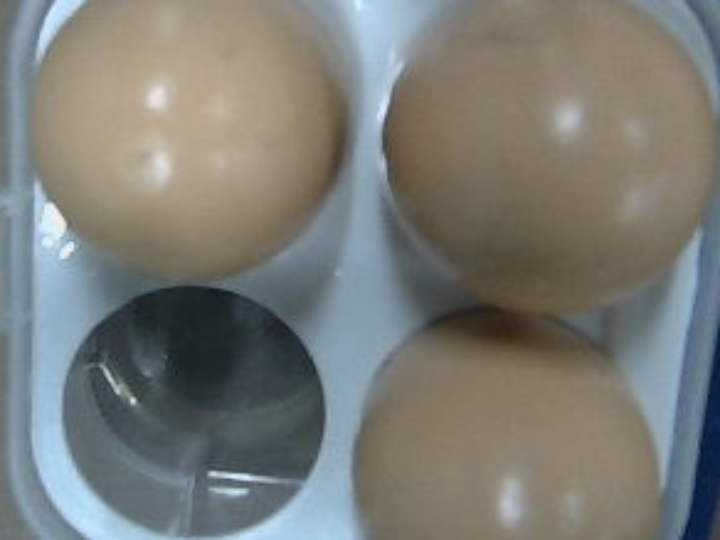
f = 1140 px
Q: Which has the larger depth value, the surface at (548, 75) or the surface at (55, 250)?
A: The surface at (55, 250).
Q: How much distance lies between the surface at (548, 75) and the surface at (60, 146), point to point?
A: 6.0 cm.
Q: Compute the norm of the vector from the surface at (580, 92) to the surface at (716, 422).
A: 9.0 cm.
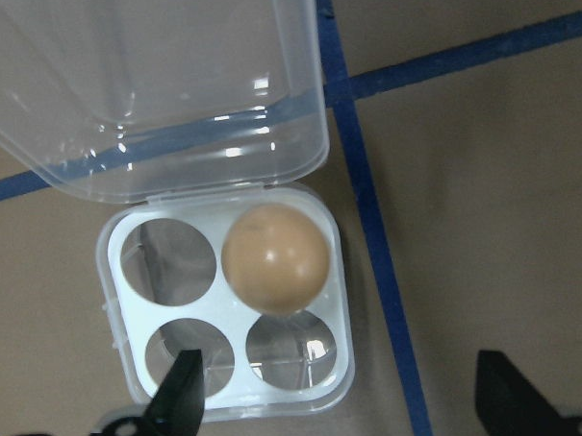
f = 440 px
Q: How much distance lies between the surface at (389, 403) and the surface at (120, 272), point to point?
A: 15.1 cm.
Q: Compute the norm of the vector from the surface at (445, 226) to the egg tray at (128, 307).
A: 14.9 cm.
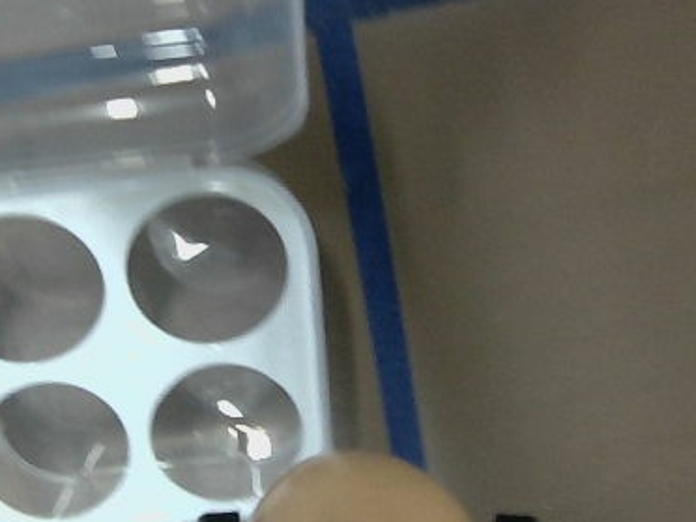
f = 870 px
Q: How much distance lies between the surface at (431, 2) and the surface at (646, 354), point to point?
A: 12.1 cm.
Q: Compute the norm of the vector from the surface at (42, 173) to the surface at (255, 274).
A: 6.2 cm.
